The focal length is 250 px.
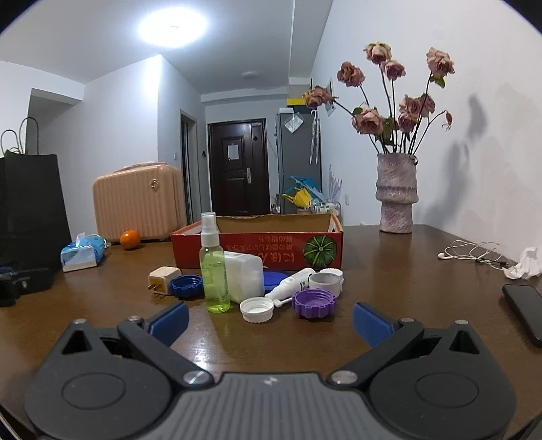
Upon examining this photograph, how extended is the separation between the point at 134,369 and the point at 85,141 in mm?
3874

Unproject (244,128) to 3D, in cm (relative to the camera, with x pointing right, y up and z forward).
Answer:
(-55.9, 228.0, 467.5)

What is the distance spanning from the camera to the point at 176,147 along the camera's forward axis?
3298mm

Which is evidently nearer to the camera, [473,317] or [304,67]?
[473,317]

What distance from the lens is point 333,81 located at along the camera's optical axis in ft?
6.51

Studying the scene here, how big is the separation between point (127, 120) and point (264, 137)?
2789 millimetres

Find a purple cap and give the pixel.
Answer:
(313, 302)

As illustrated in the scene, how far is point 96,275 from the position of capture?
45.7cm

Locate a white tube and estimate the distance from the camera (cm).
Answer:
(292,282), 34.6 cm

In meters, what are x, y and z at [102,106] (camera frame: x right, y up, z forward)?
(-2.307, 1.845, 2.483)

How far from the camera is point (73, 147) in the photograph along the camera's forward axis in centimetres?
259.3

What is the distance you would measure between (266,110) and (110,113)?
3.00 m

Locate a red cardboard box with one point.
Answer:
(237, 247)

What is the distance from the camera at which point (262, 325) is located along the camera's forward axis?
0.29 meters

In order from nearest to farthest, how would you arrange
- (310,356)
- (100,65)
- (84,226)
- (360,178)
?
(310,356) < (360,178) < (100,65) < (84,226)

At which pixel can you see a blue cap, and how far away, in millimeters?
(185, 285), 367 millimeters

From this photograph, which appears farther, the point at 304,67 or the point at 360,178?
the point at 304,67

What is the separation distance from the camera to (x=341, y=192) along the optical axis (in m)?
2.21

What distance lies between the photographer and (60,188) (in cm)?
54.1

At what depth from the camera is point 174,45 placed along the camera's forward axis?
7.377 feet

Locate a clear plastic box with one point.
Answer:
(245,276)

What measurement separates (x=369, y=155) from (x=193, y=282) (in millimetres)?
1432

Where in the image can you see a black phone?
(524,311)
